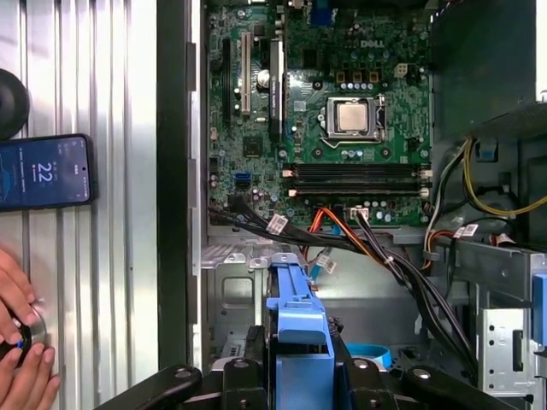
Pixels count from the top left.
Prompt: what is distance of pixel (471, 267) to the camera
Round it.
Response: 0.30 metres

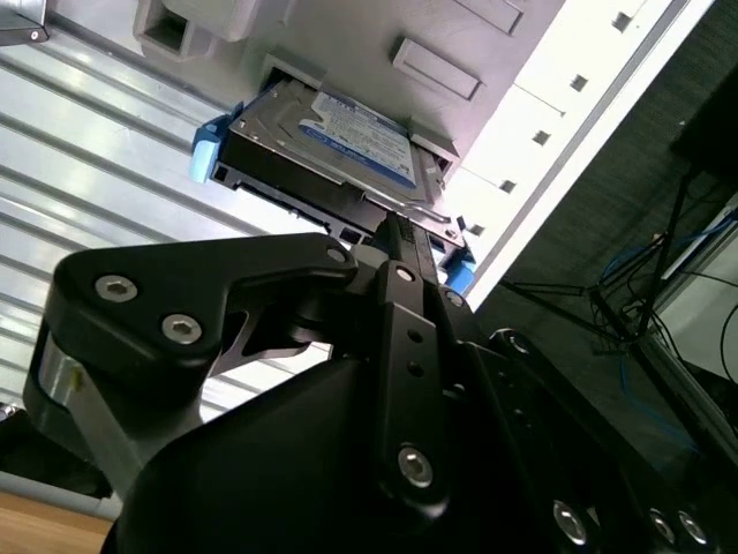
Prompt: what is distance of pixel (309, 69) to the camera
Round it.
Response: 0.29 metres

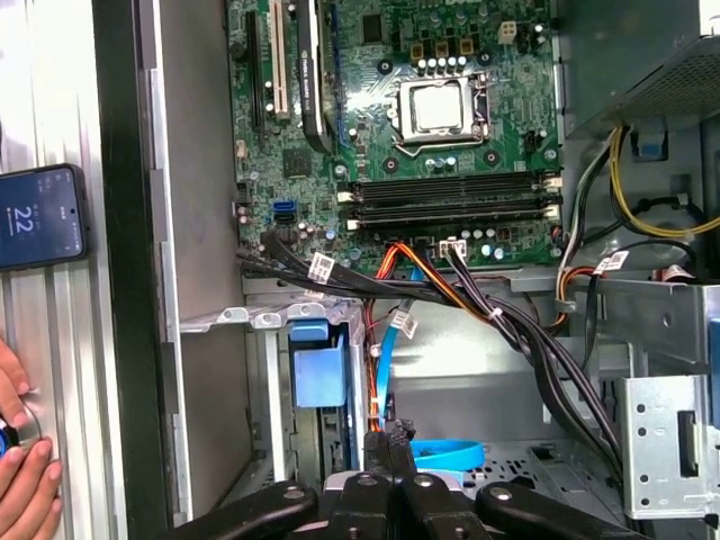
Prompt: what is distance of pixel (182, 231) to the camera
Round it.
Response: 0.26 metres

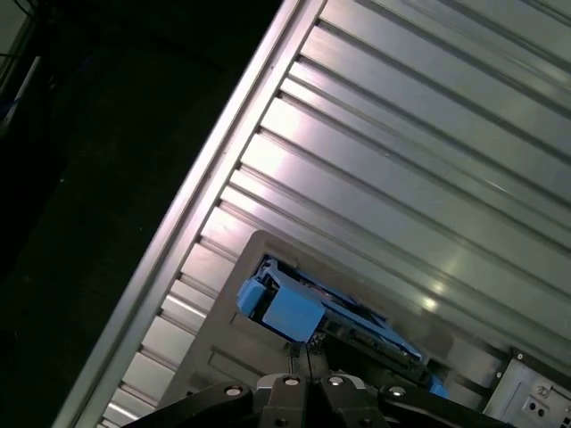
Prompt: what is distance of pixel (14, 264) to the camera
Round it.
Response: 1.11 metres

